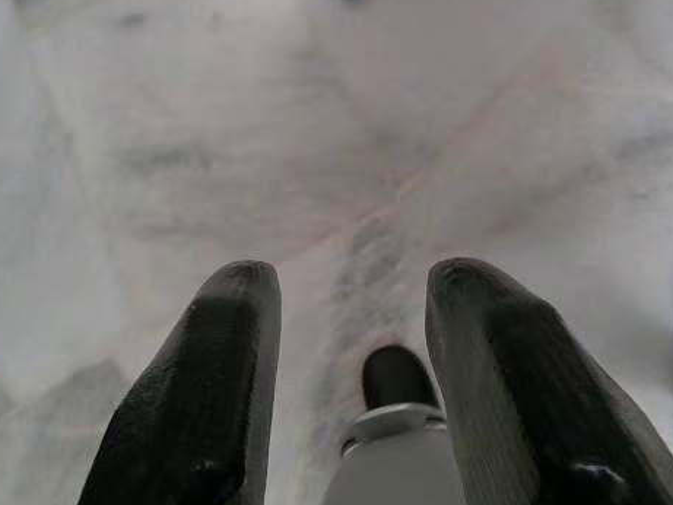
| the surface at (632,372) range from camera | 59.9 cm |
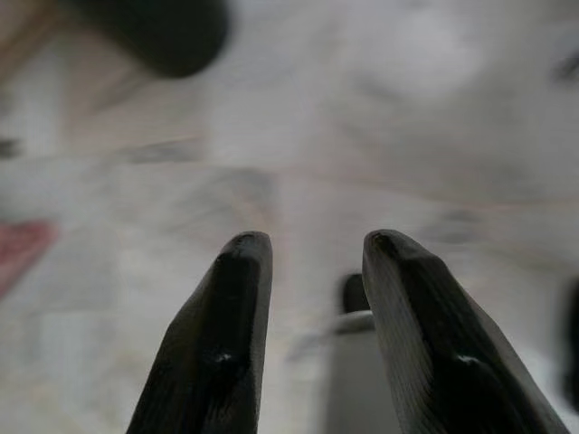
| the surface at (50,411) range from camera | 75.6 cm |
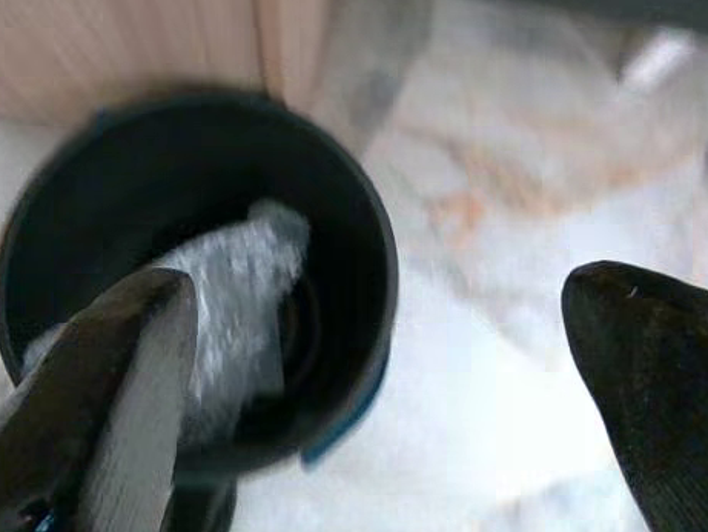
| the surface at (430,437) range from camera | 71.9 cm |
